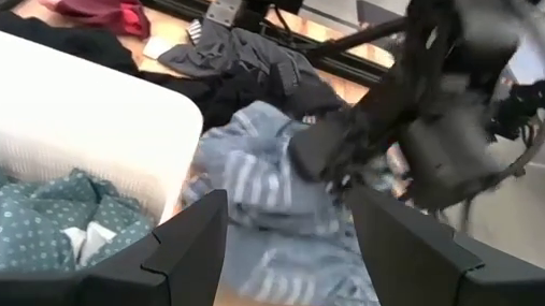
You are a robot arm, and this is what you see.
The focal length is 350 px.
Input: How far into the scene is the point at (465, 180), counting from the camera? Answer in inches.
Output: 10.4 inches
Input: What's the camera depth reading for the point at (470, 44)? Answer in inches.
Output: 10.1 inches
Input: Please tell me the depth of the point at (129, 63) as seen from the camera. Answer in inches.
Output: 19.7 inches
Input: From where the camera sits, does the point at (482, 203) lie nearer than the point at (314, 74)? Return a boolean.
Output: False
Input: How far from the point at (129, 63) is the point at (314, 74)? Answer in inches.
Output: 12.9 inches
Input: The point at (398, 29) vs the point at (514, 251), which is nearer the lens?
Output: The point at (398, 29)
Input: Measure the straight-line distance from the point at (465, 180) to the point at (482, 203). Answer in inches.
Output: 71.7 inches
